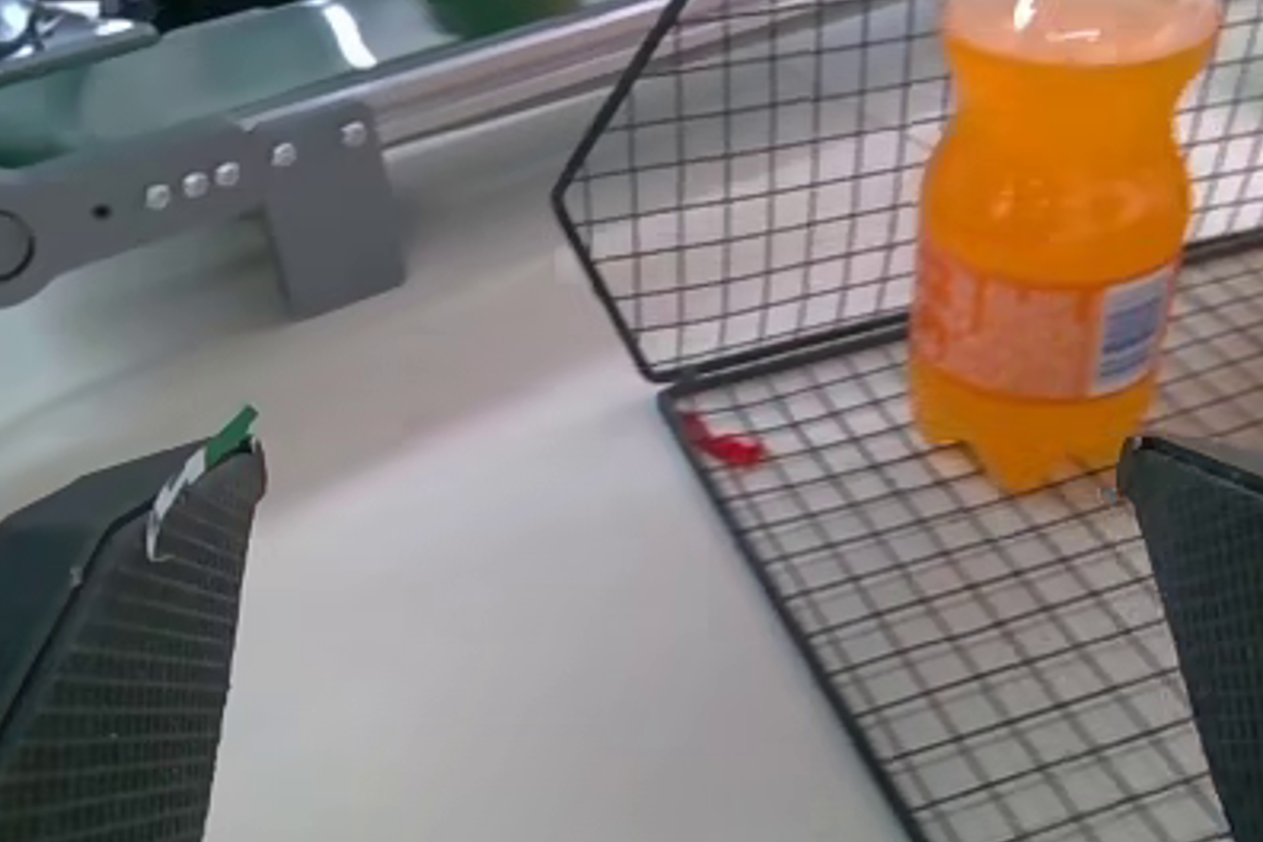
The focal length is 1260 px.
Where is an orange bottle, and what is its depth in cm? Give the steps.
Location: (1085, 20)
Endpoints: (956, 122), (1180, 158)
Apparent size = √((1180 - 956)² + (158 - 122)²) = 227 px
Physical size ≈ 5.0 cm
Distance = focal length × physical size / apparent size = 1260 × 5.0 / 227 = 27.8 cm
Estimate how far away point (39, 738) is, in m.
0.063
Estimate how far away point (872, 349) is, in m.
0.385
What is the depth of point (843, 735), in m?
0.270
